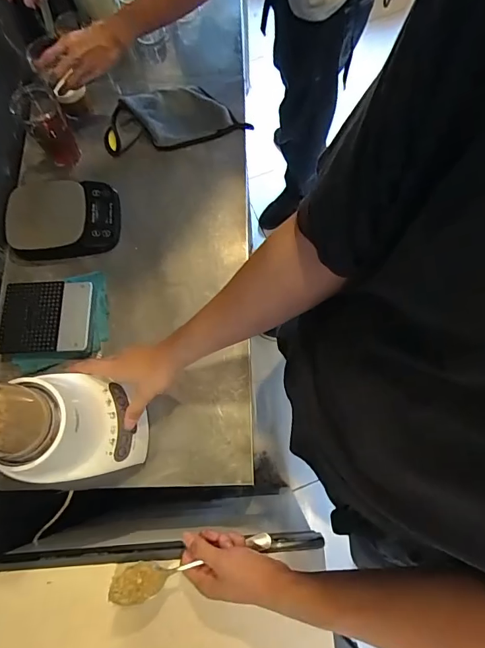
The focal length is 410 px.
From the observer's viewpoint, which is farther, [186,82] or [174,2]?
[186,82]

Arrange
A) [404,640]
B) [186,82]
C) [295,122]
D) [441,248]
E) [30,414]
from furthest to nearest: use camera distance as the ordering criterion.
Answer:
[295,122], [186,82], [30,414], [404,640], [441,248]

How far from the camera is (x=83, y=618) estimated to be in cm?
52.2

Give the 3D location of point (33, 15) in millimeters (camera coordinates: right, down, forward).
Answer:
(-393, -580, 811)

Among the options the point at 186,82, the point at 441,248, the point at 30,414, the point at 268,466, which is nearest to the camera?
the point at 441,248

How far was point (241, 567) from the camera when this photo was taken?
1.485ft

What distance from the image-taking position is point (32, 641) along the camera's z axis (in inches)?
20.64

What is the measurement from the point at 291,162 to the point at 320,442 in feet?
3.615

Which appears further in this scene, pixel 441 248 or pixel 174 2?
pixel 174 2

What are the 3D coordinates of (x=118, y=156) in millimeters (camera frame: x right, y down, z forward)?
(-247, -333, 840)

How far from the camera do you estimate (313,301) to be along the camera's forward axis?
0.422 m

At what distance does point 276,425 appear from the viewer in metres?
1.284

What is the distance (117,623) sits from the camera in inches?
20.22

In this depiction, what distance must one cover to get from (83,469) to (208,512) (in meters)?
0.430

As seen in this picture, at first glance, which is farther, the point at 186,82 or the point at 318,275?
the point at 186,82

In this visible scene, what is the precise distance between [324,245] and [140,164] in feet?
1.949

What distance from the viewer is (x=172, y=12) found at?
26.90 inches

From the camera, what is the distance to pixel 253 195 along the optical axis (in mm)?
1653

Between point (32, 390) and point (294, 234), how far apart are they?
14.11 inches

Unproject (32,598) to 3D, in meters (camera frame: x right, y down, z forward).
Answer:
(-0.282, 0.368, 0.539)

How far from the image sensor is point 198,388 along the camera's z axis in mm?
687

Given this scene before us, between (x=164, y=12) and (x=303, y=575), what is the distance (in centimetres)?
83.8

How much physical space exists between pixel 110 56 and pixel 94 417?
629 millimetres
